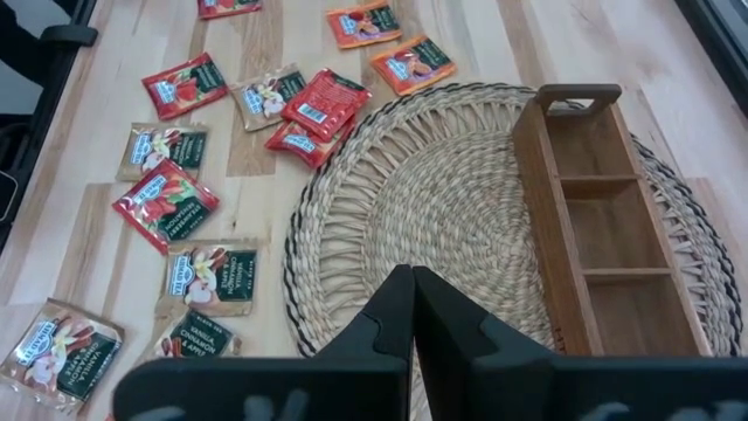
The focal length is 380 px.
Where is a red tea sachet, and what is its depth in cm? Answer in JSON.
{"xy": [188, 85], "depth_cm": 39.9}
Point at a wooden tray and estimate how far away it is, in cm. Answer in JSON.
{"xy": [622, 311], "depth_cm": 29.6}
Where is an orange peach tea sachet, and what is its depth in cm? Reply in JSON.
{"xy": [414, 64], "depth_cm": 42.0}
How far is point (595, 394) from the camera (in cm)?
3.6
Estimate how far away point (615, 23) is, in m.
0.457
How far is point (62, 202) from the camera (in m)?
0.343
